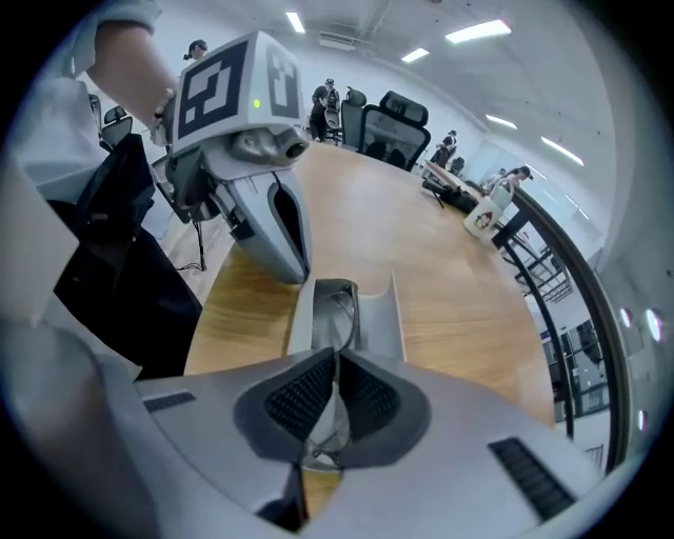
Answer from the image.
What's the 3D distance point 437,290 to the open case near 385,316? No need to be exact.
12cm
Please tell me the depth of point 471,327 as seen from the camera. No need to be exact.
21cm
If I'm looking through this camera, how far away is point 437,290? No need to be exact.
23cm
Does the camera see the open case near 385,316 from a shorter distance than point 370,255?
yes
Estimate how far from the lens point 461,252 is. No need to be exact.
34cm
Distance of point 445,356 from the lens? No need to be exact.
17cm
